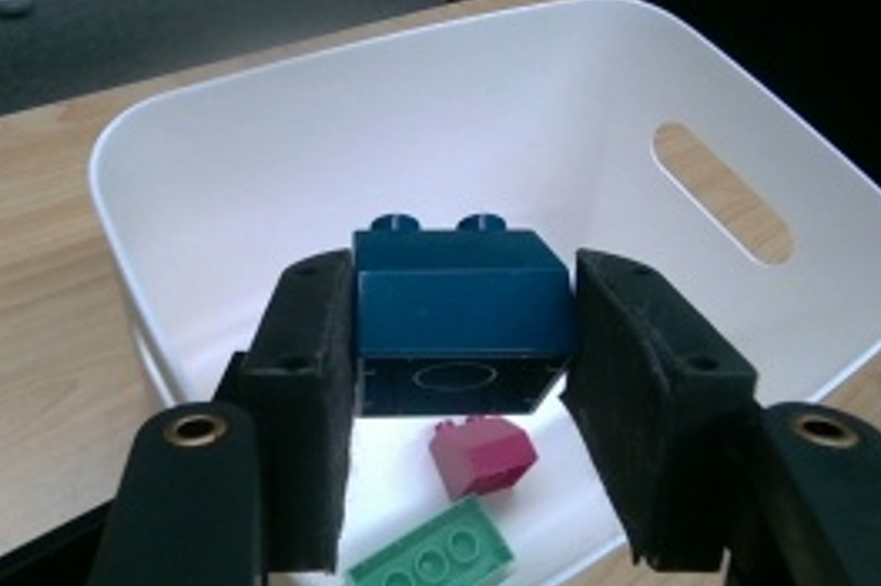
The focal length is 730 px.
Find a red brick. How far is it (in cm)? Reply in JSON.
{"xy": [484, 457], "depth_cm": 29.9}
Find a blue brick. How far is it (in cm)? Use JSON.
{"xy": [460, 309], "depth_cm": 10.0}
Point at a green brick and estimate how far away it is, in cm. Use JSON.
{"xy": [433, 564], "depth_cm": 29.1}
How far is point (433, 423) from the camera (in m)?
0.337
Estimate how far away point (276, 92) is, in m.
0.254
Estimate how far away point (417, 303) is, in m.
0.100
